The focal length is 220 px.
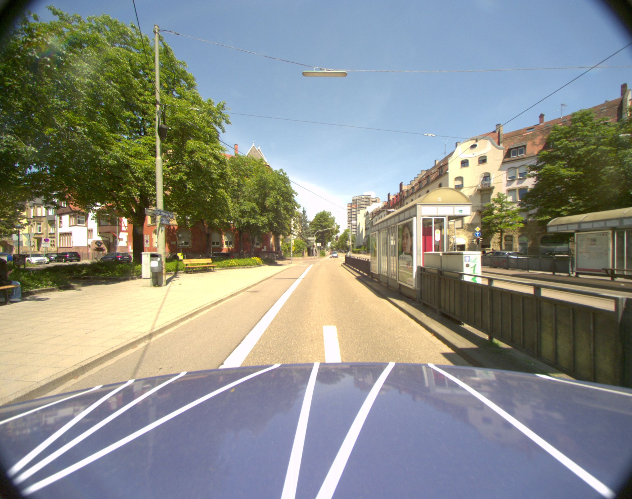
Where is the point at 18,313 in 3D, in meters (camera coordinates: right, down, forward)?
(-7.16, 1.47, 5.31)

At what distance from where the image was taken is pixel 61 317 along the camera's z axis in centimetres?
517

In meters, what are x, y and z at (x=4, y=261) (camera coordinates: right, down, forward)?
(-29.95, 0.86, 21.26)

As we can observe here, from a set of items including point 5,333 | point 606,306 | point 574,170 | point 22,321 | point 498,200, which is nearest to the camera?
point 5,333

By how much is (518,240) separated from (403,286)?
128ft

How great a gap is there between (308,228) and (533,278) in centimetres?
4902

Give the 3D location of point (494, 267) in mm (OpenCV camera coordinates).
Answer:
(12515, 1085, 15692)

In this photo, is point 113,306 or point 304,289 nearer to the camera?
point 113,306

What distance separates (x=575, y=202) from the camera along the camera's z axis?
18353mm

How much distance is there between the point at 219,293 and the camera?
331 inches

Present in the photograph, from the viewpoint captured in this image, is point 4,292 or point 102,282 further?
point 102,282

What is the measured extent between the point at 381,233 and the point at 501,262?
38.1 ft

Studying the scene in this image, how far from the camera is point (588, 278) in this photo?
10.1m

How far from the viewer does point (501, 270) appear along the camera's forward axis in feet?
50.5

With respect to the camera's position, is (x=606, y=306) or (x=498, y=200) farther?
(x=498, y=200)

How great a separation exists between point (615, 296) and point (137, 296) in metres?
16.1

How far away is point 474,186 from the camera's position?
36966 millimetres

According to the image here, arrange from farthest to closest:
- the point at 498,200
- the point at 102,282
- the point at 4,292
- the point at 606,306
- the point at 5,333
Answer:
the point at 498,200, the point at 102,282, the point at 606,306, the point at 4,292, the point at 5,333

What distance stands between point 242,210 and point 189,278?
953 cm

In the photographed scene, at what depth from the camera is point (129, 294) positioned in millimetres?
7789

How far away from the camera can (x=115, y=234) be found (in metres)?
40.5

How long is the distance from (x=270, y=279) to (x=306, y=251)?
128ft

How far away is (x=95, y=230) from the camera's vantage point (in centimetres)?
4128
